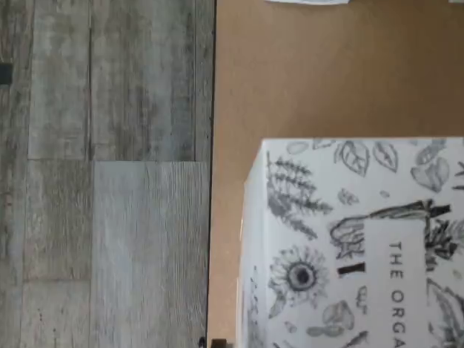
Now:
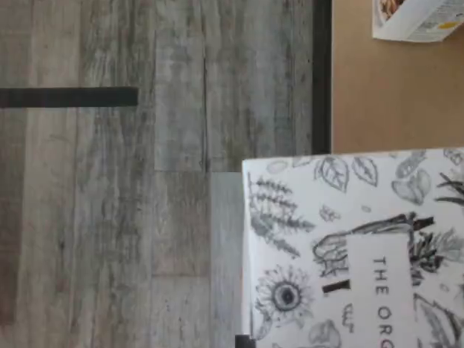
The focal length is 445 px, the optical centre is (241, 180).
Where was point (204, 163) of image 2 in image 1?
[88, 150]
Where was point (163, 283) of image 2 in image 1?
[36, 289]
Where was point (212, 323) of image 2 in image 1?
[92, 335]
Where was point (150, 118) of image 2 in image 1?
[25, 98]
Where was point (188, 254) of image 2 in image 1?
[66, 256]
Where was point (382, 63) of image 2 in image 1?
[274, 29]
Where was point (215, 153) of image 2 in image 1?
[100, 138]
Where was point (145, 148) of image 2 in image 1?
[18, 133]
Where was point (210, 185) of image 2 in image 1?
[94, 176]
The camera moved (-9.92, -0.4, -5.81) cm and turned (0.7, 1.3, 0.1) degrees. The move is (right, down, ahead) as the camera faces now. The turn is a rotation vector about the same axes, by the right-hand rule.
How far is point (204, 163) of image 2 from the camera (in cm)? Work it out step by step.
In image 1: (88, 150)
Lens distortion: small
Without the rotation = (88, 150) rotated by (-0.7, -1.3, -0.1) degrees = (77, 156)
Shift in x = 77 - 204 = -127 px
Pixels from centre = 77 - 241 = -164 px
Depth = (focal length * move right - pixels from centre * move ahead) / shift = (445 * (-9.92) - (-164) * (-5.81)) / (-127) = (-4414.4 - 952.84) / (-127) = -5367.24 / (-127) = 42.3 cm
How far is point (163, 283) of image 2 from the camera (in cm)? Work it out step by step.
In image 1: (36, 289)
Lens distortion: small
Without the rotation = (36, 289) rotated by (-0.7, -1.3, -0.1) degrees = (23, 296)
Shift in x = 23 - 163 = -140 px
Pixels from centre = 23 - 241 = -218 px
Depth = (focal length * move right - pixels from centre * move ahead) / shift = (445 * (-9.92) - (-218) * (-5.81)) / (-140) = (-4414.4 - 1266.58) / (-140) = -5680.98 / (-140) = 40.6 cm
